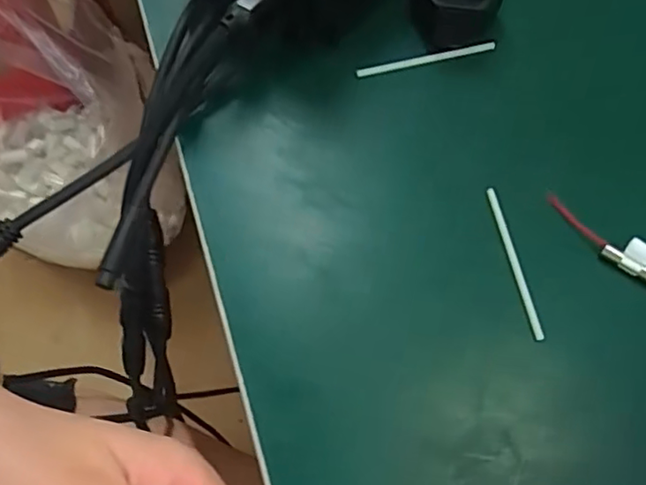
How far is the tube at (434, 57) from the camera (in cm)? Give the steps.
Edge pixels: (355, 75), (496, 45)
Actual span ≈ 5.9 cm
Span in the image = sqrt((496 - 355)^2 + (75 - 45)^2) = 144 px
Focal length ≈ 600 px
Distance = focal length * actual span / span in the image = 600 * 5.9 / 144 = 24.6 cm
